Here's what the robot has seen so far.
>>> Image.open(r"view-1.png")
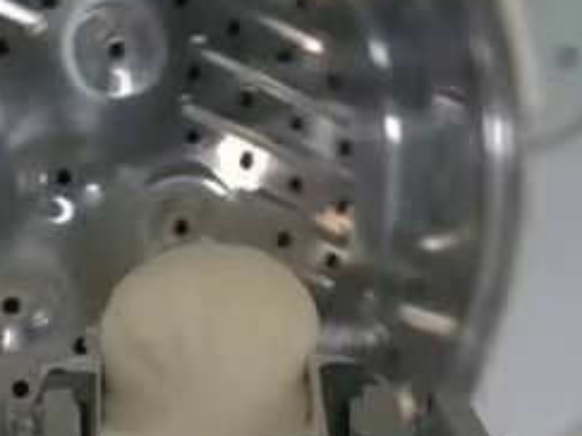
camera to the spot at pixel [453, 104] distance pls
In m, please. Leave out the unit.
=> 0.299
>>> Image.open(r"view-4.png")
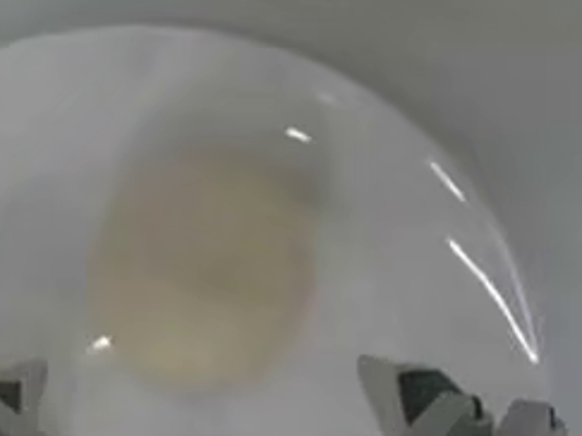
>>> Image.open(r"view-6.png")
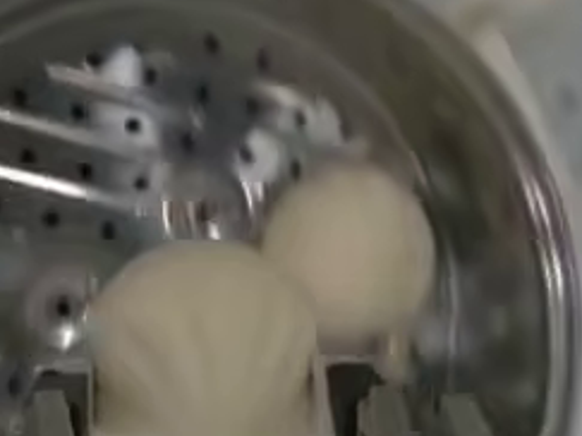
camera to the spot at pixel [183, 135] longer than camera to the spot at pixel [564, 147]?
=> No
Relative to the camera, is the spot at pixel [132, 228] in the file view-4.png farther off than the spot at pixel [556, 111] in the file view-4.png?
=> No
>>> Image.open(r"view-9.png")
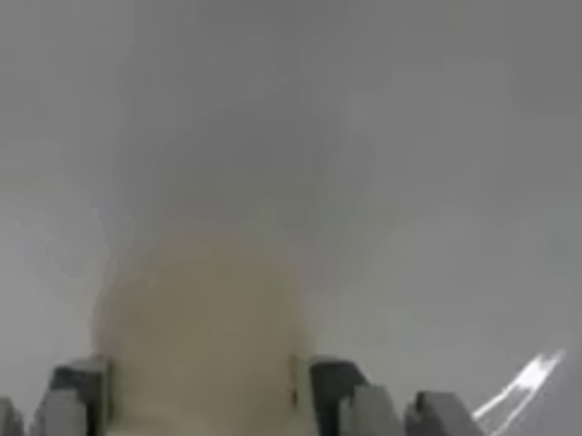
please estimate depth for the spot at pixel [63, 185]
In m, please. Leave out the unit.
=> 0.237
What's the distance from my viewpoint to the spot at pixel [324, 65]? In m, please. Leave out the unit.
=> 0.253
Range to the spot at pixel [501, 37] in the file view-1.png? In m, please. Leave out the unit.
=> 0.279
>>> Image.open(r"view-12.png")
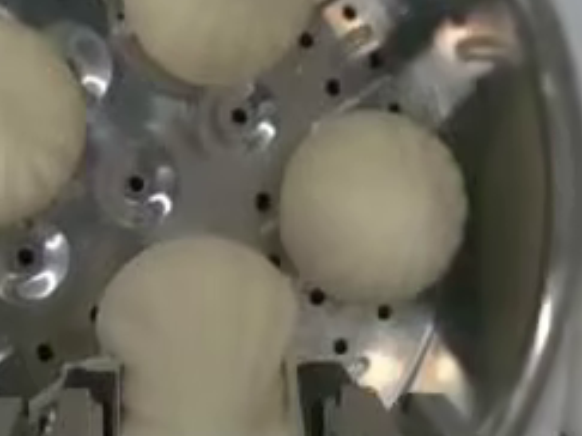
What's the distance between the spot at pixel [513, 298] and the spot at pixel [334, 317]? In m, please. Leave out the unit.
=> 0.063
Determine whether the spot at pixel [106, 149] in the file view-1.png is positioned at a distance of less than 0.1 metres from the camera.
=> No
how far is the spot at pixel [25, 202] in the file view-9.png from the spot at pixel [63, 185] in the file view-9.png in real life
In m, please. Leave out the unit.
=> 0.013
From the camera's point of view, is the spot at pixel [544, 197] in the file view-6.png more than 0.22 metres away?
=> Yes
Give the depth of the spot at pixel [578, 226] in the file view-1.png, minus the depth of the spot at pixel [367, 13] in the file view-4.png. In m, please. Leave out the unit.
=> 0.267
